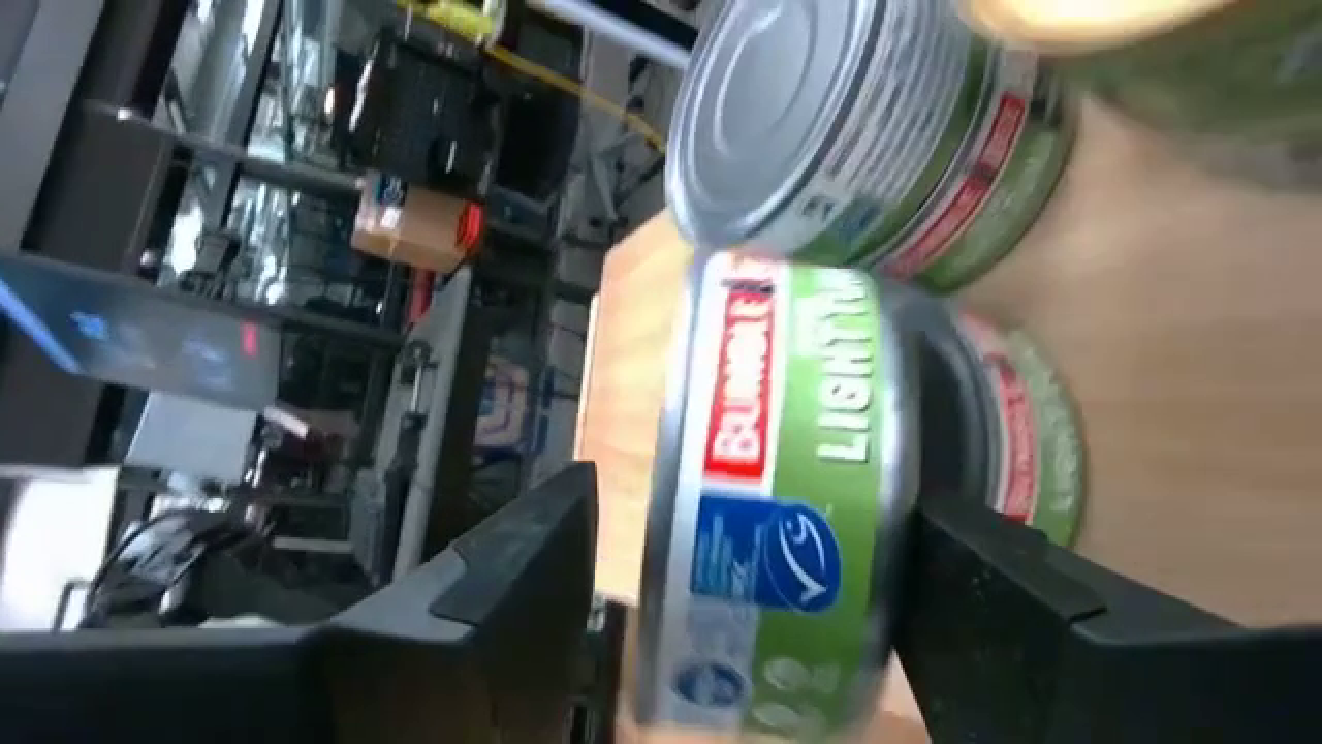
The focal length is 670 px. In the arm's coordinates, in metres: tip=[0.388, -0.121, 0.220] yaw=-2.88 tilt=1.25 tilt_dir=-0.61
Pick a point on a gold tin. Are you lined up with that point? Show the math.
Gold tin: at (1157, 52)
Where the gripper would land, going straight down: (1054, 535)
Offset right in the image ≈ 0.066 m
Offset up in the image ≈ 0.043 m
Image right, in the arm's axes = (cos(yaw), sin(yaw)) = (cos(-2.88), sin(-2.88)) = (-0.966, -0.259)
Image up, in the arm's axes = (-sin(yaw), cos(yaw)) = (0.259, -0.966)
Move = offset right × image right + offset up × image up = 0.066 × (-0.966, -0.259) + 0.043 × (0.259, -0.966) = (-0.053, -0.059) m
Goal = tip + move = (0.388, -0.121) + (-0.053, -0.059) = (0.335, -0.180) m
Distance to move = √((-0.053)² + (-0.059)²) = 0.079 m
Lined up (within 0.02 m)? 0.079 ≥ 0.02, so no
